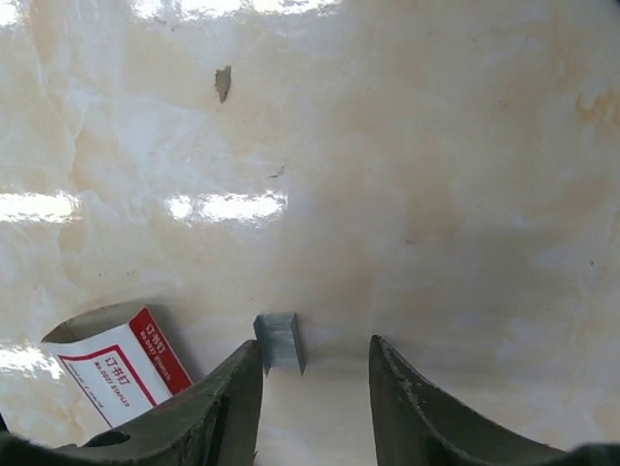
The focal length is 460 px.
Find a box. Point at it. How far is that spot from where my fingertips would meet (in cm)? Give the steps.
Where the fingertips would meet: pixel (315, 349), depth ≈ 14.9 cm
Box: pixel (113, 350), depth ≈ 13.9 cm
Forward = object depth − fingertip depth = 13.9 − 14.9 = -1.0 cm
Right of the fingertips ≈ -6.1 cm
Down from the fingertips ≈ -0.1 cm
Straight-line distance = √(forward² + right² + down²) = √((-1.0)² + (-6.1)² + (-0.1)²) = 6.2 cm
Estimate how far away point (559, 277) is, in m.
0.132
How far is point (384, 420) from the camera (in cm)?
11.2
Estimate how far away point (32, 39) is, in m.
0.120
